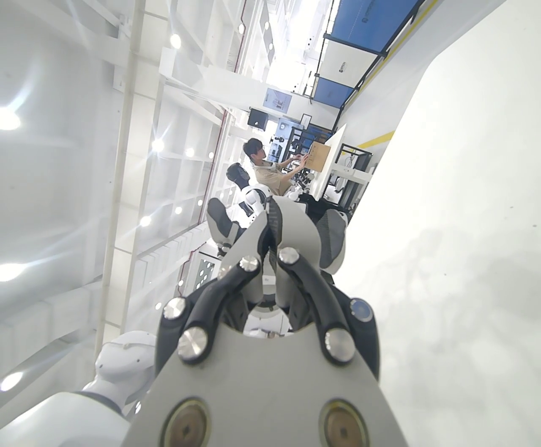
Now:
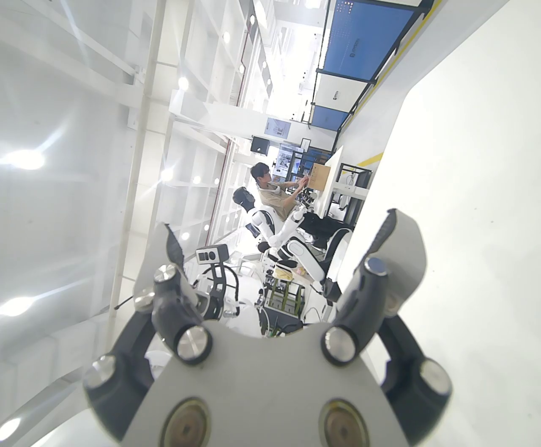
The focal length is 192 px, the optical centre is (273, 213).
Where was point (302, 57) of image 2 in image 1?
[310, 19]
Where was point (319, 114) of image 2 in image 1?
[323, 88]
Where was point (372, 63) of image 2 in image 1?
[385, 32]
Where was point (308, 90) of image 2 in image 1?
[313, 59]
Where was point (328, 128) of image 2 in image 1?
[331, 105]
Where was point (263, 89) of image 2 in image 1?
[264, 54]
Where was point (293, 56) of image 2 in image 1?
[299, 17]
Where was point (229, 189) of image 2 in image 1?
[224, 164]
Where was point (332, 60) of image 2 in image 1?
[342, 25]
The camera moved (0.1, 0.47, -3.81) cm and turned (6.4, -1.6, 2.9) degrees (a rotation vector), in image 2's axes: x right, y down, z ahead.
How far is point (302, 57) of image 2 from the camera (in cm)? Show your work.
Match in image 1: (310, 19)
Lens distortion: small
With the camera's turn undone = (310, 19) rotated by (-6.4, 1.6, -2.9) degrees = (303, 56)
Shift in x = 303 - 302 = 1 px, too small to triangulate
Estimated depth: about 515.8 cm
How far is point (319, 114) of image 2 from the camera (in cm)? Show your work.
Match in image 1: (323, 88)
Lens distortion: small
With the camera's turn undone = (323, 88) rotated by (-6.4, 1.6, -2.9) degrees = (320, 114)
Shift in x = 320 - 319 = 1 px, too small to triangulate
Estimated depth: about 460.2 cm
